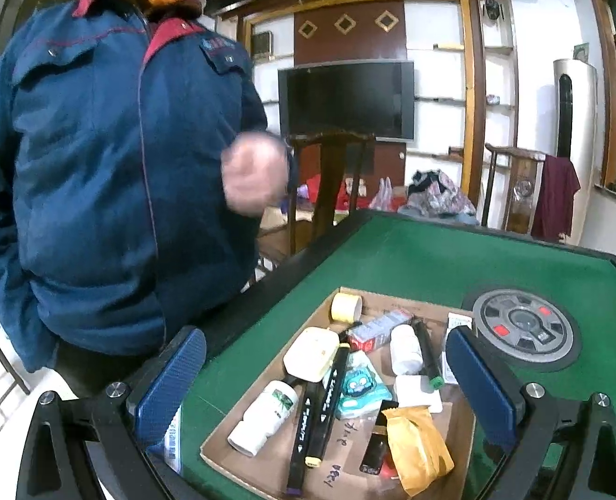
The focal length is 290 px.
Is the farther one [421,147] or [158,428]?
[421,147]

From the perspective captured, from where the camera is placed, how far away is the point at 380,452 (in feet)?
0.575

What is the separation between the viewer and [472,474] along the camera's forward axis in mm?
163

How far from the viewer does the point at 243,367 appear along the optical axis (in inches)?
12.19

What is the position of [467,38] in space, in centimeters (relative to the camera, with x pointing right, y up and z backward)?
(119.1, 161.2, -148.7)

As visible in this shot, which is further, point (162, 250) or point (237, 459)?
point (162, 250)

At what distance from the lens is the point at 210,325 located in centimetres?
36.6

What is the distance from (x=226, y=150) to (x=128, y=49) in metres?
0.185

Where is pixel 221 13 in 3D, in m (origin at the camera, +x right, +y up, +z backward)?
(-0.920, 2.423, -2.115)

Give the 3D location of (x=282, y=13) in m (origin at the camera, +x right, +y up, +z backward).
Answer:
(-0.270, 2.228, -2.037)

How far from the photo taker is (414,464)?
152 mm

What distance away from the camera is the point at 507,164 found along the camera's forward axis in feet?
5.570

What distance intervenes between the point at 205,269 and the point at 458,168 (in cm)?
218.5

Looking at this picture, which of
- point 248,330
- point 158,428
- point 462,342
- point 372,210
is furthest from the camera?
point 372,210

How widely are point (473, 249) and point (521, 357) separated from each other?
355 millimetres

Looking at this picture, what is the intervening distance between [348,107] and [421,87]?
61.1 cm

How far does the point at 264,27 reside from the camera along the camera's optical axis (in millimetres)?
2200

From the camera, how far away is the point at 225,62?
33.1 centimetres

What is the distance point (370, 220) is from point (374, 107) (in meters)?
1.652

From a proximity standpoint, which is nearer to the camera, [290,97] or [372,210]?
[372,210]

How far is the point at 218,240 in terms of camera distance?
1.162ft

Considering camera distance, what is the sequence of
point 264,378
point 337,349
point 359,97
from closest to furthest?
point 264,378
point 337,349
point 359,97

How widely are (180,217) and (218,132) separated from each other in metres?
0.115
